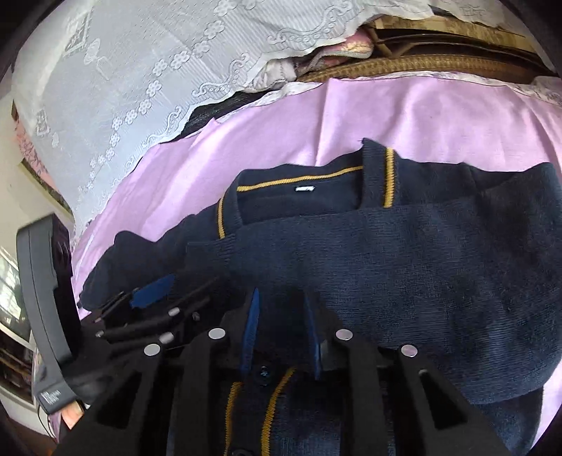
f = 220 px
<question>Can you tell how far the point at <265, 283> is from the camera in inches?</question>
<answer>5.4</answer>
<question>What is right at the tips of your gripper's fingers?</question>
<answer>A dark navy garment</answer>
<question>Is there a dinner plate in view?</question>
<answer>No</answer>
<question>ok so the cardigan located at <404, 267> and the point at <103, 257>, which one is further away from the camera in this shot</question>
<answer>point at <103, 257></answer>
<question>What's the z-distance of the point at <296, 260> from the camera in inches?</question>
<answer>5.4</answer>
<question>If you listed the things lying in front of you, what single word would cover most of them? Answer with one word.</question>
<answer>Textiles</answer>
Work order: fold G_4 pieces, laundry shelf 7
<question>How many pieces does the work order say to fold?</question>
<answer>The work order says to fold G_4 pieces.</answer>
